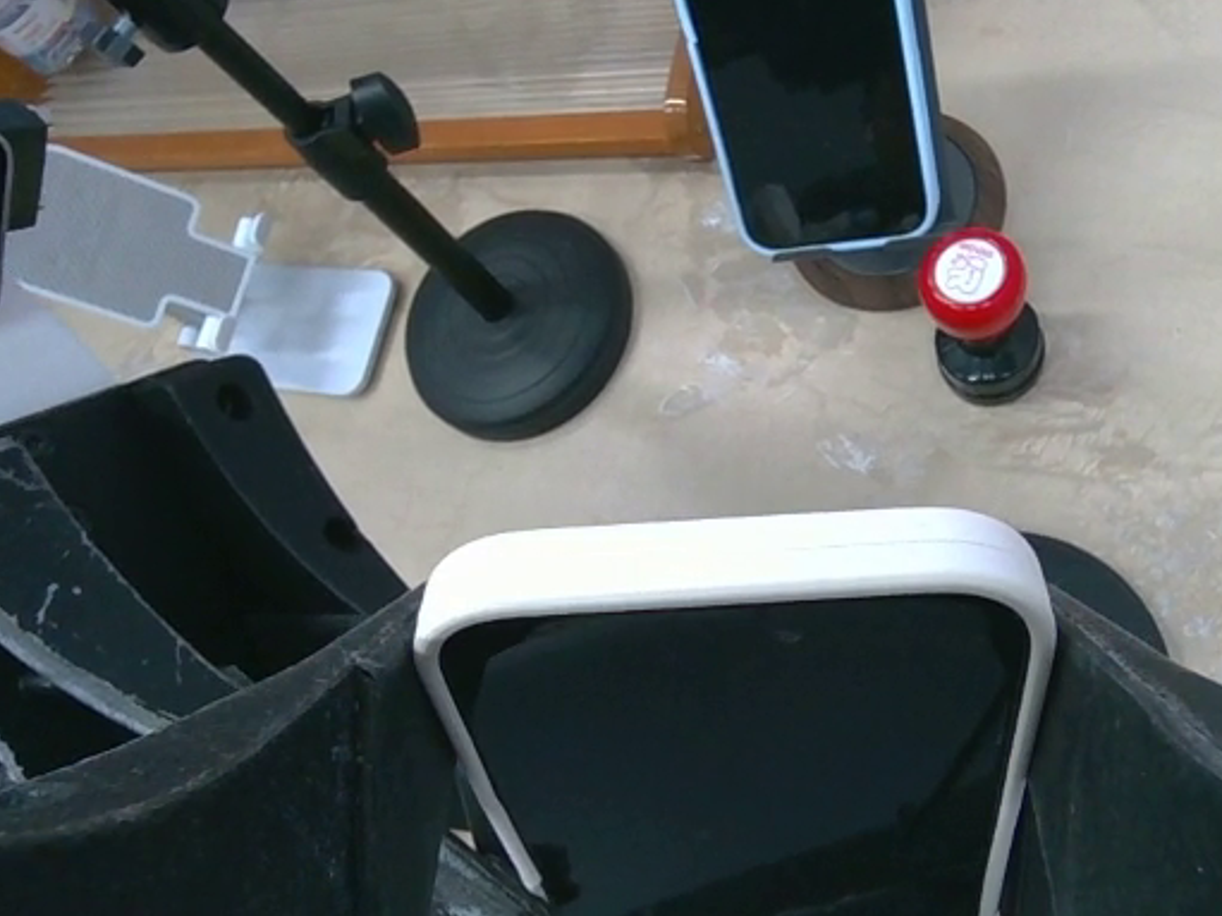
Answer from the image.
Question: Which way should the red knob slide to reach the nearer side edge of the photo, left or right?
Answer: right

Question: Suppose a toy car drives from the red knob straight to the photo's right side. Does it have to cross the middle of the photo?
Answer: no

